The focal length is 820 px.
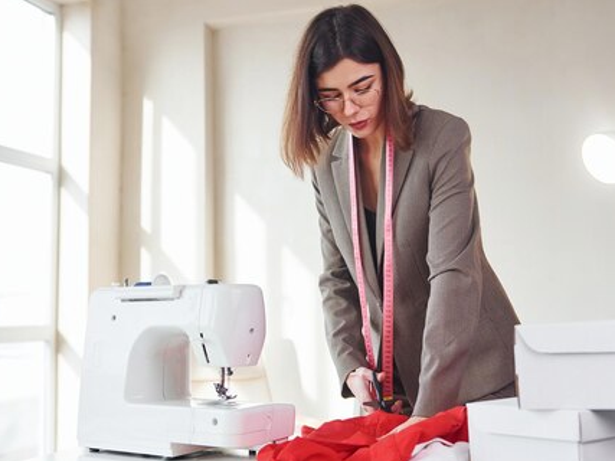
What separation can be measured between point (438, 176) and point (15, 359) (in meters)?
2.91

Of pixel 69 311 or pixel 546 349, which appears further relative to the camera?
pixel 69 311

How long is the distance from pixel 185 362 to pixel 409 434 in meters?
0.67

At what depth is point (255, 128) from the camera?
444cm

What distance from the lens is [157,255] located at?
4416 millimetres

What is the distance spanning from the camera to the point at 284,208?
4342mm

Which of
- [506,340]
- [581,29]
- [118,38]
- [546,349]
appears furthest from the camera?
[118,38]

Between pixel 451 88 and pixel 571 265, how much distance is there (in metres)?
1.04

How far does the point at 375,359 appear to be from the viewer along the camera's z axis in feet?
5.96

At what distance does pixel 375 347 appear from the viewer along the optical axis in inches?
71.8

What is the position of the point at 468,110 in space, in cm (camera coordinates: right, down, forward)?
(80, -59, 404)

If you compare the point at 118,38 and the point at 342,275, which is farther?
the point at 118,38

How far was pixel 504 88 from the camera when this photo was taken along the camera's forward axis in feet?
13.1

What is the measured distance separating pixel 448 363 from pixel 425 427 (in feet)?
0.98

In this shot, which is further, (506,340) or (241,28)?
(241,28)

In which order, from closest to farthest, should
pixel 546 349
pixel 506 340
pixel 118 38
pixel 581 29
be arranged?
pixel 546 349, pixel 506 340, pixel 581 29, pixel 118 38

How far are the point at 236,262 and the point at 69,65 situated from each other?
137 centimetres

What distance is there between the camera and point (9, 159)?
395 centimetres

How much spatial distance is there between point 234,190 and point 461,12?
59.1 inches

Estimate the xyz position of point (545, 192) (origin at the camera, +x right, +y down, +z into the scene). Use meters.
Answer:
(1.13, -0.18, 3.90)

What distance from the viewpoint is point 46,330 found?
4.17m

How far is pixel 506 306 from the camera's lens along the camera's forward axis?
1789 millimetres

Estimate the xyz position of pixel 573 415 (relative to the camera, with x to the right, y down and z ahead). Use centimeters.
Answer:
(35, 25, 109)
